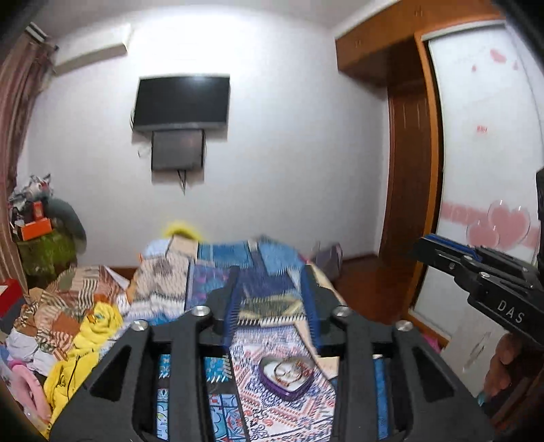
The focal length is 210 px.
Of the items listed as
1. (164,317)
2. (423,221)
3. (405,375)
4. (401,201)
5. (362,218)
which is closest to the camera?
(405,375)

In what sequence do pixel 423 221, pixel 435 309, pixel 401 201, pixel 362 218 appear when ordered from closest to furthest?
pixel 435 309 → pixel 423 221 → pixel 401 201 → pixel 362 218

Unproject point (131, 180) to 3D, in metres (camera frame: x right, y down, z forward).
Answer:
(-1.066, -0.288, 1.294)

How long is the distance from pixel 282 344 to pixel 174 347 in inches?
16.33

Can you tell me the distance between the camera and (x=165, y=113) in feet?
3.977

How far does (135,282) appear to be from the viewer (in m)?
0.646

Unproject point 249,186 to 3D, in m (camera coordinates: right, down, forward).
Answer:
(-0.182, -0.252, 1.621)

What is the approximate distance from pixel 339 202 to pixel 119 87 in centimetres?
223.6

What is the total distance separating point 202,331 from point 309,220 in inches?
72.34

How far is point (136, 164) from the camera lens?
128.4 centimetres

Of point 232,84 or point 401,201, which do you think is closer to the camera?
point 232,84

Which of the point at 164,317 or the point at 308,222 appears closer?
the point at 164,317

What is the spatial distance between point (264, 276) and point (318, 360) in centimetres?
50.3

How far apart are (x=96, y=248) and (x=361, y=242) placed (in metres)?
2.615

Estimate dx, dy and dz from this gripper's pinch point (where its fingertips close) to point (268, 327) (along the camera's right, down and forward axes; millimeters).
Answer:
(-10, 226, 323)

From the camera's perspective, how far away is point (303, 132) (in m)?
1.667

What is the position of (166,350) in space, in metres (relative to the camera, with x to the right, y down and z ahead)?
(-0.045, 0.056, 0.068)

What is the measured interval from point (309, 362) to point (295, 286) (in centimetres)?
47.0

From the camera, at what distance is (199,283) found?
2.301 feet

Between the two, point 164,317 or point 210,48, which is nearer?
point 164,317

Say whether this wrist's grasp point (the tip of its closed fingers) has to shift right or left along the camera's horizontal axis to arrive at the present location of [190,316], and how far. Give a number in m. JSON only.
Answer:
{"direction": "left", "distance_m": 0.035}

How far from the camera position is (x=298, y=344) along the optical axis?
40.2 cm

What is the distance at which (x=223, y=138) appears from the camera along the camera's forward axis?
57.91 inches

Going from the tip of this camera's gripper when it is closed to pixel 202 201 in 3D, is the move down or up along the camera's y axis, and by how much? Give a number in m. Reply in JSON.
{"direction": "up", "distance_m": 0.168}

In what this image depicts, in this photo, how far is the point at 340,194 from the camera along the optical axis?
192.3 cm

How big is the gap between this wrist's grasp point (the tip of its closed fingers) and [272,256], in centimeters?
83.0

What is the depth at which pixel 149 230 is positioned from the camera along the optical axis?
141.8 centimetres
